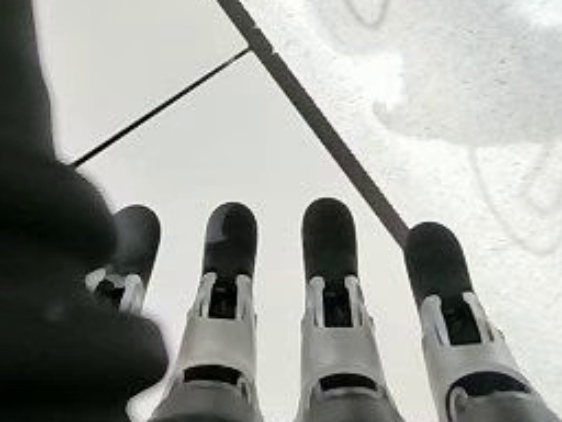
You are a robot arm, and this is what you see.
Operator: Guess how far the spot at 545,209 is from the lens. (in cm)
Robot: 62.3 cm
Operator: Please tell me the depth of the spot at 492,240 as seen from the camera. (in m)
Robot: 0.645 m
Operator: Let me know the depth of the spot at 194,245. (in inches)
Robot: 14.5 in
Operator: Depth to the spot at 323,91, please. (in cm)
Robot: 62.8 cm
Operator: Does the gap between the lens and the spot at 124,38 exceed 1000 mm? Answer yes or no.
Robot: no
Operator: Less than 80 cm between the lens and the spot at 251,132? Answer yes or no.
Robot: yes
